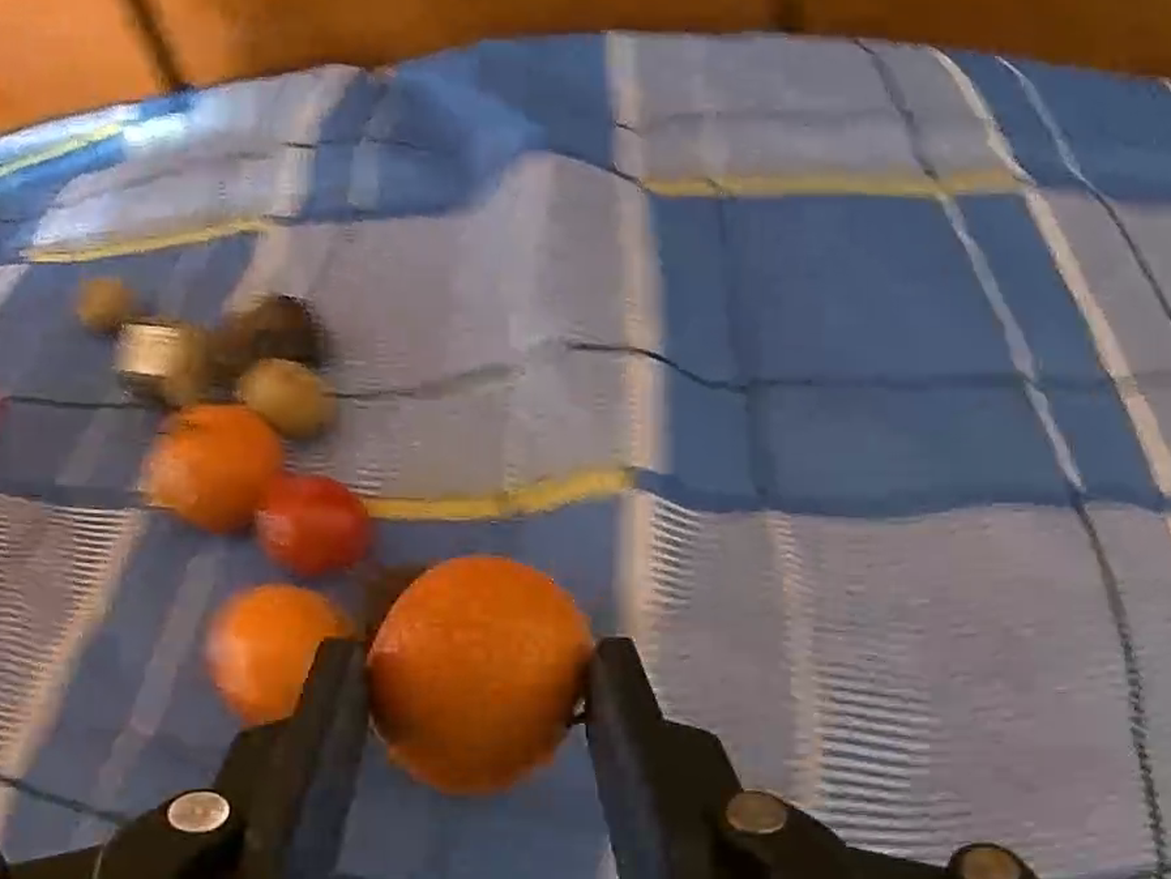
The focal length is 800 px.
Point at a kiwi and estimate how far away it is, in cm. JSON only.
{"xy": [286, 397], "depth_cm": 25.3}
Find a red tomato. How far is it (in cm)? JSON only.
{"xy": [312, 524], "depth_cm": 21.5}
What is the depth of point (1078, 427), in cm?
19.5
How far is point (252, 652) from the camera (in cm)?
18.1
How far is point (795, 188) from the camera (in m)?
0.292
